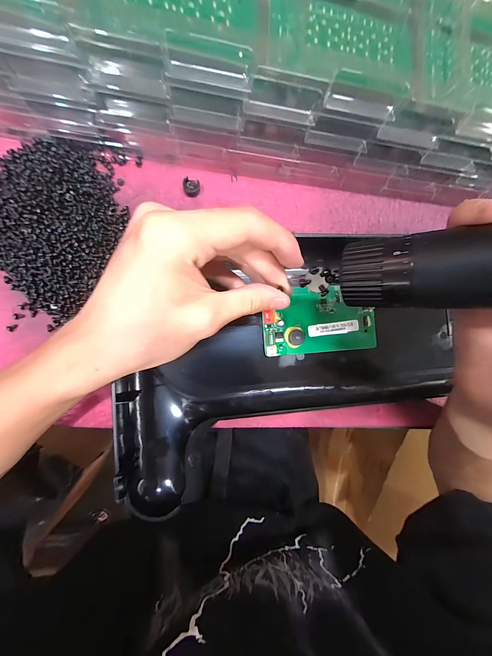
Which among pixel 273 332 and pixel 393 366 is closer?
pixel 273 332

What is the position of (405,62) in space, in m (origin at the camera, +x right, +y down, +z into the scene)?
(0.115, -0.192, 0.189)

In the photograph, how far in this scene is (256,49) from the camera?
6.69 inches

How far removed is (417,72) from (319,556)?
45.8cm

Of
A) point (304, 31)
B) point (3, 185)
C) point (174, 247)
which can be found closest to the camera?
point (174, 247)

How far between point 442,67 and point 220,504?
1.611 feet

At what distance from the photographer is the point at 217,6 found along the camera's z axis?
0.557ft

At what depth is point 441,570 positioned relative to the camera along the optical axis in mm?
220

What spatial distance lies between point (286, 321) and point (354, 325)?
0.215ft

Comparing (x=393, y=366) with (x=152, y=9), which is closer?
(x=152, y=9)

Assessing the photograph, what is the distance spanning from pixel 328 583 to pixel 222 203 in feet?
1.234

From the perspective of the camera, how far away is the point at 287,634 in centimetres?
19.3

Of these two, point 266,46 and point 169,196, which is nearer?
point 266,46

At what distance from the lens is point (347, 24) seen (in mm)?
183

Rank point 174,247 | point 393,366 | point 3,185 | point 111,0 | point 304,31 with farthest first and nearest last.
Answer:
point 393,366 > point 3,185 > point 304,31 > point 111,0 > point 174,247

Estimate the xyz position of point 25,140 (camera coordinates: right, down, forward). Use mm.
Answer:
(-175, -148, 207)

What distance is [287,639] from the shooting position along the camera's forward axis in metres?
0.190

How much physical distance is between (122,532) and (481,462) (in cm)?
33.5

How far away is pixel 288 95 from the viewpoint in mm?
192

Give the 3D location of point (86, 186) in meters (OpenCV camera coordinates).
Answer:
(-0.128, -0.114, 0.210)

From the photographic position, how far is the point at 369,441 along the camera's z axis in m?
0.719

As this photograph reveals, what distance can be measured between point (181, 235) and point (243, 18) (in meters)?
0.177

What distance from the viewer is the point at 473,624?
193 millimetres
